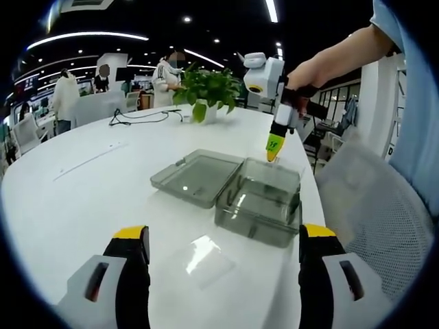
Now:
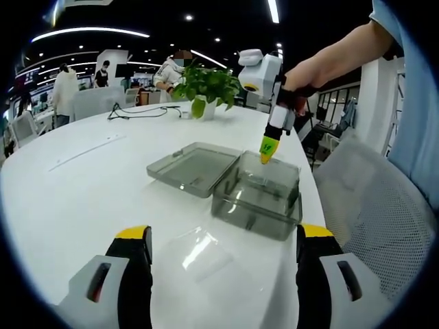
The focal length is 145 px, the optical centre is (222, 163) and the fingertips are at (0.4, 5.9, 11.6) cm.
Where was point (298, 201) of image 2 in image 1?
[299, 209]
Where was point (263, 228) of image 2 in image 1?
[264, 236]
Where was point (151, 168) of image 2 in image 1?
[154, 179]
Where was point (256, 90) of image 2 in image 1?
[261, 91]
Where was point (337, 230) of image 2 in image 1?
[338, 234]
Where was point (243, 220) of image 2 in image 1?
[245, 228]
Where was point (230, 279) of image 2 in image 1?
[233, 284]
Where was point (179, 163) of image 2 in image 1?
[182, 172]
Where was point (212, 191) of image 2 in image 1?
[215, 202]
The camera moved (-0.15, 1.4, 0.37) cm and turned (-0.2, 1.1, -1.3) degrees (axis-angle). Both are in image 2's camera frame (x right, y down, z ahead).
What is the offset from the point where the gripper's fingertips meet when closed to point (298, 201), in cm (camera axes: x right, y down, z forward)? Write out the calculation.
In image 1: (299, 209)
Lens distortion: too large to triangulate
Depth by eye ≈ 17.6 cm
Right of the camera ≈ 10.5 cm
Down from the camera ≈ 5.3 cm
Offset = (right, down, depth) - fingertips = (10.5, 5.3, 17.6) - (0.4, 5.9, 11.6) = (10.1, -0.6, 6.0) cm
Would the fingertips close on that exact spot? no
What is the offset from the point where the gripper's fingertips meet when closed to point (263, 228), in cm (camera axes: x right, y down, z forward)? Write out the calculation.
In image 1: (264, 236)
Lens distortion: too large to triangulate
Depth by eye ≈ 16.6 cm
Right of the camera ≈ 5.1 cm
Down from the camera ≈ 8.3 cm
Offset = (right, down, depth) - fingertips = (5.1, 8.3, 16.6) - (0.4, 5.9, 11.6) = (4.7, 2.4, 5.0) cm
Would the fingertips close on that exact spot? no
